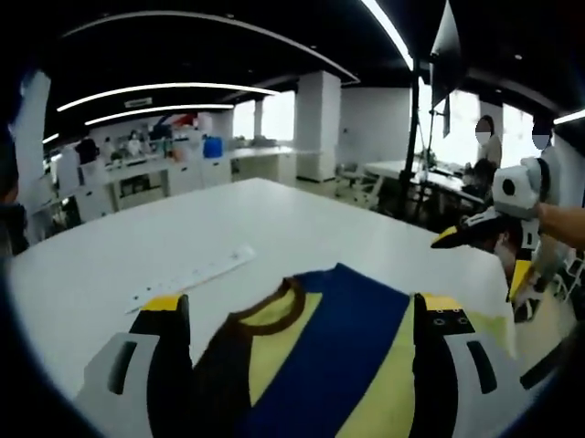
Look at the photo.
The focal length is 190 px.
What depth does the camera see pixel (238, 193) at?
789 millimeters

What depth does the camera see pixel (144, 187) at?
3435 millimeters

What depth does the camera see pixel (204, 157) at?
2170 millimeters

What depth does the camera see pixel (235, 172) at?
3834 millimeters

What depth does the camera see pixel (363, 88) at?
3918 millimeters

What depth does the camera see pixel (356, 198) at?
2846 millimeters

